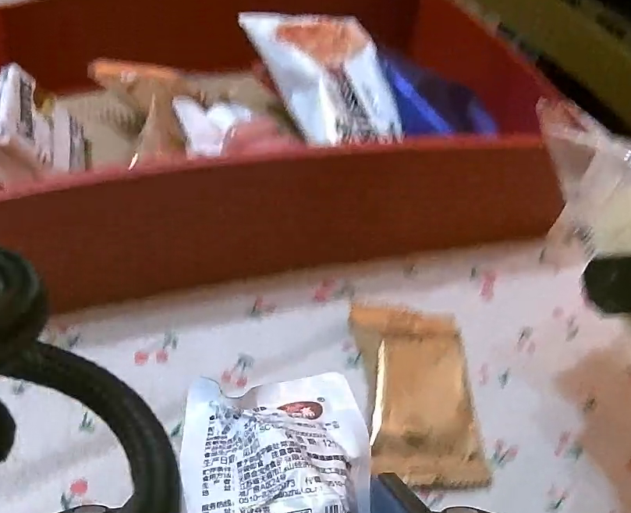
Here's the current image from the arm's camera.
[request] How far from the camera would you say the point at (247, 332) is?
A: 23.6 centimeters
B: 11.7 centimeters
[reply] A
[request] What's the distance between the point at (490, 434) and the point at (158, 217)?
A: 25.8 centimeters
B: 15.6 centimeters
C: 9.4 centimeters
[reply] B
[request] Farther one, the point at (48, 499) or the point at (158, 217)?
A: the point at (158, 217)
B: the point at (48, 499)
[reply] A
[request] Depth reading at the point at (455, 159)?
A: 47.0 centimeters
B: 16.9 centimeters
C: 23.7 centimeters
D: 33.4 centimeters
[reply] C
